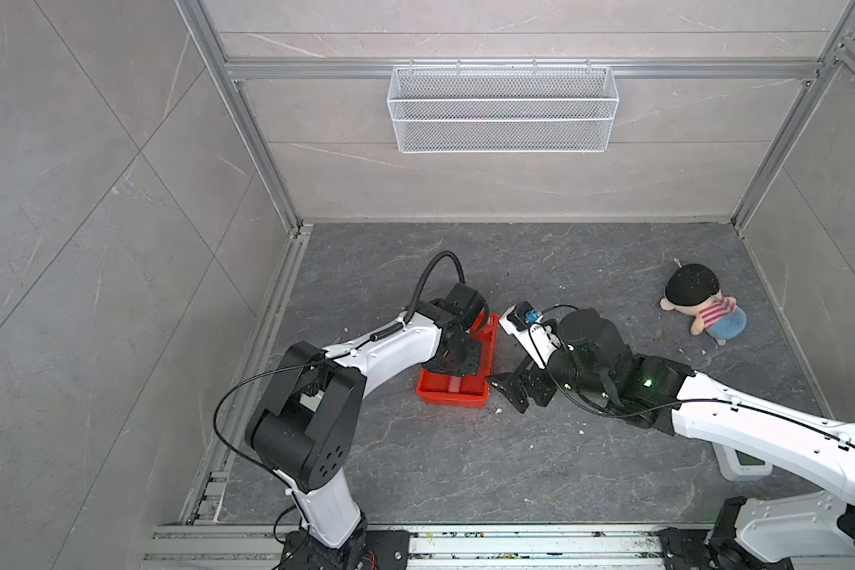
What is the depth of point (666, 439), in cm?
87.5
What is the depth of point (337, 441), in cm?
48.7
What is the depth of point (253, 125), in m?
1.026
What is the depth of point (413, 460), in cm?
84.9
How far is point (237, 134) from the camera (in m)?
1.025
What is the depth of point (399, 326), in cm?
60.7
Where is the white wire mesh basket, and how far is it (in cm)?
(581, 117), 90.0 cm
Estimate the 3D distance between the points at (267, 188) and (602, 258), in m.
0.839
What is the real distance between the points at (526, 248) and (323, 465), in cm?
78.6
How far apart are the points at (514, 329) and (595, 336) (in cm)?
13.6
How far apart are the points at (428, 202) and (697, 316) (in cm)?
70.9
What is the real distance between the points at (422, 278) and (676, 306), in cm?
60.0
